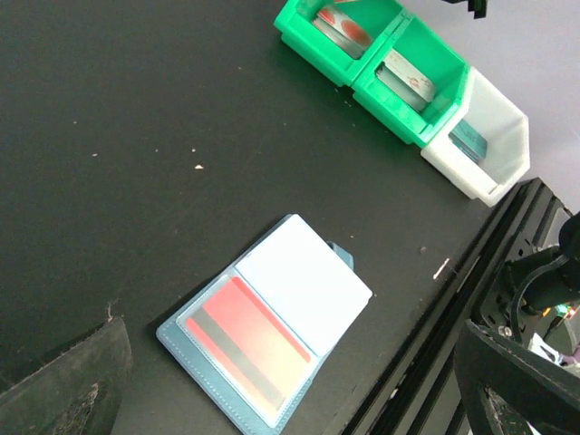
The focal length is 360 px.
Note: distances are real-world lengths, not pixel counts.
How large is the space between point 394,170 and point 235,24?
10.40 inches

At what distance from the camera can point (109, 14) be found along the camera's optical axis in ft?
1.123

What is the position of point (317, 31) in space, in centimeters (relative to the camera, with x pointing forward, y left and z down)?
(42.5, -3.2, -22.7)

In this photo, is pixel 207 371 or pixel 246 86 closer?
pixel 207 371

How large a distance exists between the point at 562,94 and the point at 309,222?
52.3cm

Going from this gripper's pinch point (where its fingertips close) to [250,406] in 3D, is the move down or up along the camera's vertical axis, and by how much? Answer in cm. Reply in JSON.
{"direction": "down", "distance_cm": 8.6}

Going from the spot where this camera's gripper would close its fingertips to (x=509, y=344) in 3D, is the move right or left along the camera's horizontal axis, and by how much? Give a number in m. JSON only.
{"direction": "right", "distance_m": 0.047}

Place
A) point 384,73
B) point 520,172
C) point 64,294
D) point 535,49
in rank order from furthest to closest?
point 535,49 > point 384,73 > point 520,172 > point 64,294

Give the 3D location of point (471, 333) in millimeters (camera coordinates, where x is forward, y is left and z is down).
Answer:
(87, -45, 28)

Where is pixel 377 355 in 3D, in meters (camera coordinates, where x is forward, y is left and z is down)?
(0.301, -0.073, 0.115)

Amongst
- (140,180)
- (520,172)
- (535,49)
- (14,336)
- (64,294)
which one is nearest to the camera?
(14,336)

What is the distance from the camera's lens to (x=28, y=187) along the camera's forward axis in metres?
0.235

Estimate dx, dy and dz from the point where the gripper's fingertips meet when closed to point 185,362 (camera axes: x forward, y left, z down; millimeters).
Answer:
(124, 66, 55)

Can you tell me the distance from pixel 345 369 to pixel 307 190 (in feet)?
0.545

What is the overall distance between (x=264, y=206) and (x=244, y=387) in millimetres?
151

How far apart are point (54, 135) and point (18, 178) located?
0.043 m

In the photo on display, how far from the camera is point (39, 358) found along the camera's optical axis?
0.196 metres

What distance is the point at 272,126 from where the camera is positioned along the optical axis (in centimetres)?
37.5

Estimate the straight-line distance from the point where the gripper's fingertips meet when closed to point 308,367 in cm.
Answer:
17.8

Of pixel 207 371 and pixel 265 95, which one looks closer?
pixel 207 371

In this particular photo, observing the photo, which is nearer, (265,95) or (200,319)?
(200,319)

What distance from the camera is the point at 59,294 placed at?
0.214m

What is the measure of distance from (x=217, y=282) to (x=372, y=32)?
1.553 feet

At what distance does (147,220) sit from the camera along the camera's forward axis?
0.861ft

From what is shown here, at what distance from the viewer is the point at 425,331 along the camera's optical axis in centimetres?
34.2

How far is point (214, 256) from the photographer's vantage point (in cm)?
27.4

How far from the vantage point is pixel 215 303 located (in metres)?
0.245
